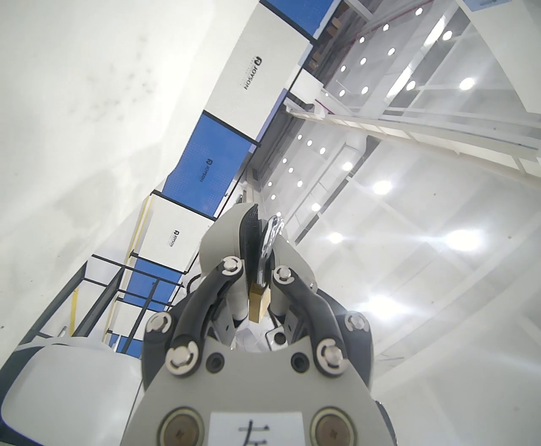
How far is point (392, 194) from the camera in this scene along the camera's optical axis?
19.026 feet

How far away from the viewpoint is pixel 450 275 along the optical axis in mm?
3974

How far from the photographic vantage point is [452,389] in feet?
11.027

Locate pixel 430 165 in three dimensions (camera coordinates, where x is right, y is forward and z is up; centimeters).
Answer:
(427.7, 494.3, 147.9)

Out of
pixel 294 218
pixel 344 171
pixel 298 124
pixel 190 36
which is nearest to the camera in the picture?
pixel 190 36

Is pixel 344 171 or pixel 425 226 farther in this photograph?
pixel 344 171

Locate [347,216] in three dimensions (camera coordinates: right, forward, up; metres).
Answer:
(3.041, 7.205, 0.232)

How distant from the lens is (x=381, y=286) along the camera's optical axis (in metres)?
5.304

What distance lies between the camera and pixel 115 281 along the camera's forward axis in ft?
6.188

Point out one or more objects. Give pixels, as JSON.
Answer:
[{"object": "silver shackle", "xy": [270, 240]}]

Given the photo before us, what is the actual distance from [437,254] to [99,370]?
578.2 centimetres

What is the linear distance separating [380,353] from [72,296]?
243.91 inches

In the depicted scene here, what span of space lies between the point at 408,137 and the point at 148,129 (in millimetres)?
7057

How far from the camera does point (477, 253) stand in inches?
143.01

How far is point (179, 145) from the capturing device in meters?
0.535

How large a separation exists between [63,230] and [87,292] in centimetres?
344.1

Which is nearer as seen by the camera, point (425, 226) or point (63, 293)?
point (63, 293)

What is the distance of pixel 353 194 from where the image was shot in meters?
7.257
